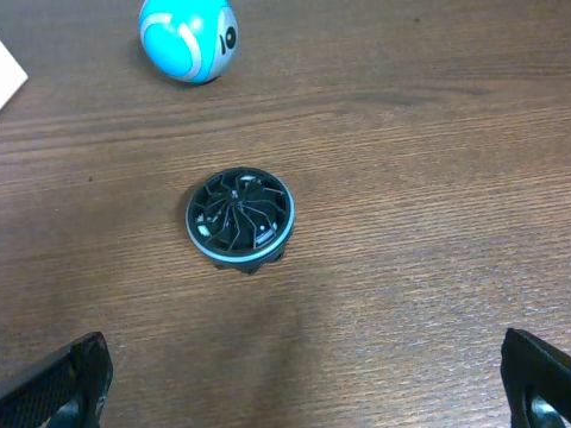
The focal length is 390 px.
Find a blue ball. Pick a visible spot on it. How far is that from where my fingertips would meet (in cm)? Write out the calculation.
Where the fingertips would meet: at (294, 354), depth ≈ 9.5 cm
Blue ball: at (188, 27), depth ≈ 21.9 cm
Forward = object depth − fingertip depth = 21.9 − 9.5 = 12.4 cm
Right of the fingertips ≈ -6.0 cm
Down from the fingertips ≈ -14.0 cm
Total distance = √(forward² + right² + down²) = √(12.4² + (-6.0)² + (-14.0)²) = 19.6 cm
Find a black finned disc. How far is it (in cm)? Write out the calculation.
Position in the image: (239, 215)
Edge pixels: (187, 208), (292, 227)
Span in pixels = √((292 − 187)² + (227 − 208)²) = 107 px
Physical span ≈ 5.3 cm
Distance = focal length × physical span / span in pixels = 390 × 5.3 / 107 = 19.3 cm
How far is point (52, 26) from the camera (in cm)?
30.1
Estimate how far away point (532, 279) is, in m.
0.191
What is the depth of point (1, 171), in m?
0.230
